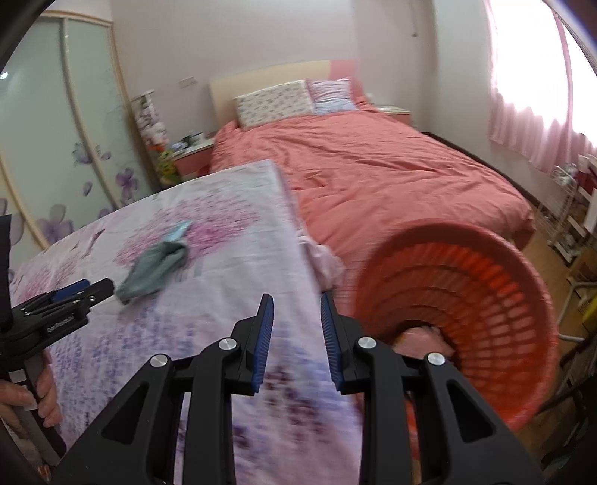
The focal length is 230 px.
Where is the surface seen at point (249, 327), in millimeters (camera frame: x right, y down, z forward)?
(-20, 35, 90)

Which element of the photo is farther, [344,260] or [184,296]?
[344,260]

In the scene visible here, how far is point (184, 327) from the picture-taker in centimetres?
19.4

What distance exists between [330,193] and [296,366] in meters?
0.719

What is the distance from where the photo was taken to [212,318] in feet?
0.651

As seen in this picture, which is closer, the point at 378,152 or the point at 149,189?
the point at 378,152

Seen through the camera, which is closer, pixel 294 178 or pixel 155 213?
pixel 155 213

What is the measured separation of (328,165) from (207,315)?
945 millimetres

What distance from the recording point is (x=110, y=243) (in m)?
0.338

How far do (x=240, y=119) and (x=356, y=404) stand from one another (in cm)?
207.8

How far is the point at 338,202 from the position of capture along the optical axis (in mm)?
758

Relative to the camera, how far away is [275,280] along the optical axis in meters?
0.220

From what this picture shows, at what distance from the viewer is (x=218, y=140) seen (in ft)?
5.437

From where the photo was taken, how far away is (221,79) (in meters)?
1.653

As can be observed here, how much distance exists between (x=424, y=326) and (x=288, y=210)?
312 millimetres

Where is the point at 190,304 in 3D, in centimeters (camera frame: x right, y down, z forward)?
(-11.0, 6.3, 21.4)

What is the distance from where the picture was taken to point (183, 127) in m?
1.888

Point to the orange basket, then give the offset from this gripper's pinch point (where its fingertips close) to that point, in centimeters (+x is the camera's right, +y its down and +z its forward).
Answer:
(485, 298), offset (28.0, 4.6, 12.4)
